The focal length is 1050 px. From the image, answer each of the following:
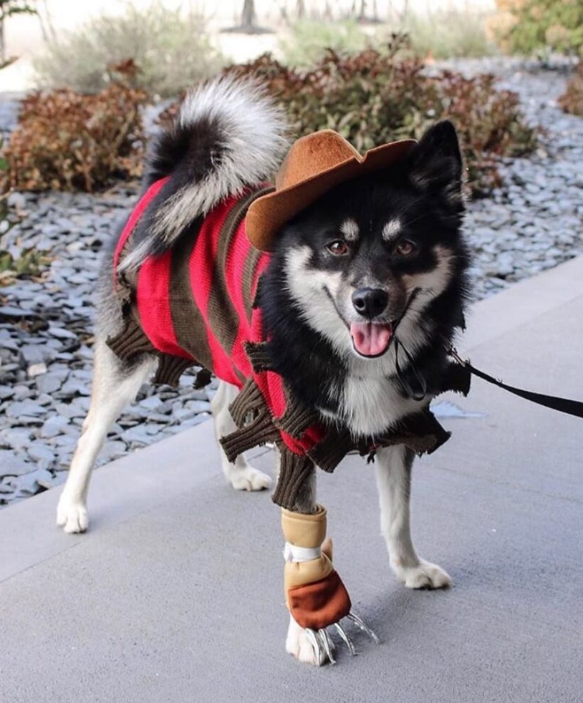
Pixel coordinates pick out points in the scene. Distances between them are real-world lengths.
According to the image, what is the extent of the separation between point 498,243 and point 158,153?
3.77 m

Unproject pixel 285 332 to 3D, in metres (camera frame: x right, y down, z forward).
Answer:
(-0.02, -0.05, 2.62)

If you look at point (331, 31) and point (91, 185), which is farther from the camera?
point (331, 31)

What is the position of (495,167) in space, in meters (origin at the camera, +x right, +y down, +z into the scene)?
(1.55, -1.39, 7.93)

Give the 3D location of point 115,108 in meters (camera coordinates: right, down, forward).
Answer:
(-1.25, -1.73, 7.43)

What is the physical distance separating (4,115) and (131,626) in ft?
22.9

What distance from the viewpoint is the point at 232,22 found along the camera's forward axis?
61.2 ft

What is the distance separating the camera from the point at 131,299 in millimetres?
3302

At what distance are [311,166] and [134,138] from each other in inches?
211

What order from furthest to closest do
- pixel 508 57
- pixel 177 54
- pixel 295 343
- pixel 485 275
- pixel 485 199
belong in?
pixel 508 57, pixel 177 54, pixel 485 199, pixel 485 275, pixel 295 343

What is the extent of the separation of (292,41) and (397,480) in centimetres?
978

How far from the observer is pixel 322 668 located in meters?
2.74

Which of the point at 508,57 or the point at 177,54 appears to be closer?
the point at 177,54

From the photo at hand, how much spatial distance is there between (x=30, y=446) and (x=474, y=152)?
4.92m

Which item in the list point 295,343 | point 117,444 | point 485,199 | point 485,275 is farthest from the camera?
point 485,199

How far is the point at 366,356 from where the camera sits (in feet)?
8.18

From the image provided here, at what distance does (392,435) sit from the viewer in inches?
107

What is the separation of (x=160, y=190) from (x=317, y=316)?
0.94m

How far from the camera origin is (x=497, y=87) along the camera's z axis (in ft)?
37.3

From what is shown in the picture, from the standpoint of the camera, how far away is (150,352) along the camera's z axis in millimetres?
3400

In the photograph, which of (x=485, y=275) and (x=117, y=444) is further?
(x=485, y=275)

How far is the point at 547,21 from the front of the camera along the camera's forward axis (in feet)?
42.2

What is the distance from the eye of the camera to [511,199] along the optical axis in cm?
776
